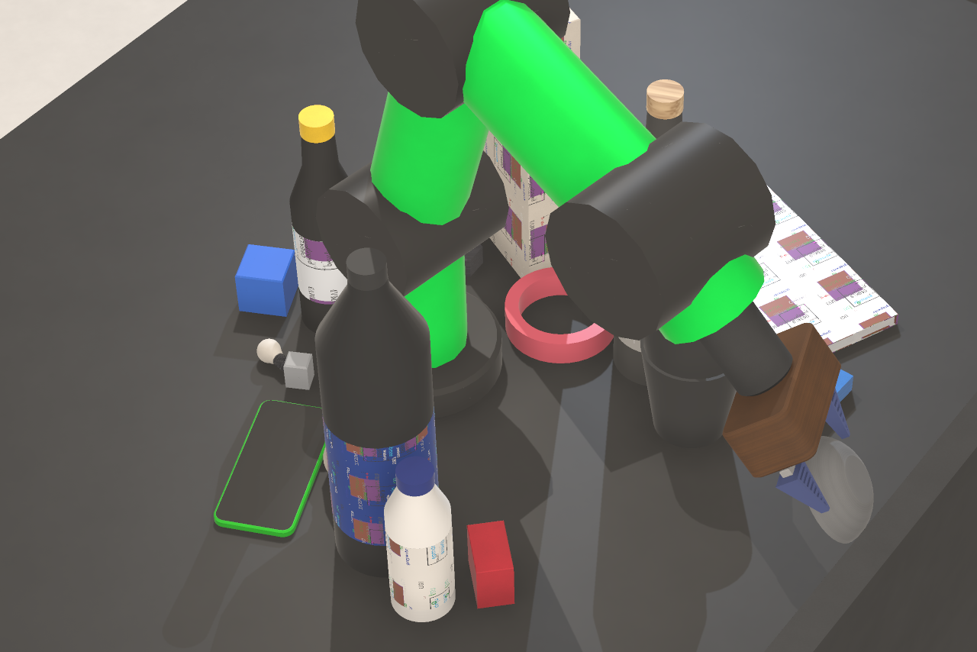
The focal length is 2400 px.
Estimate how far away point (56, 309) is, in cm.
220.0
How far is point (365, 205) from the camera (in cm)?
194.1
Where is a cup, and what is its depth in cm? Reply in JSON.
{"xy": [682, 399], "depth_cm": 200.4}
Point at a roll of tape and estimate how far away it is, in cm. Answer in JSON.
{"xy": [543, 340], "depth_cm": 212.2}
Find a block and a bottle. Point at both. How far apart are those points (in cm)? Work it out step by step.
Block: pixel (491, 564), depth ≈ 191.1 cm
Bottle: pixel (419, 543), depth ≈ 186.1 cm
Offset across the image ≈ 5.9 cm
Depth offset = 191.1 − 186.1 = 5.0 cm
Straight-line distance = √(offset across the image² + depth offset²) = √(5.9² + 5.0²) = 7.7 cm
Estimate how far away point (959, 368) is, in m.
2.12
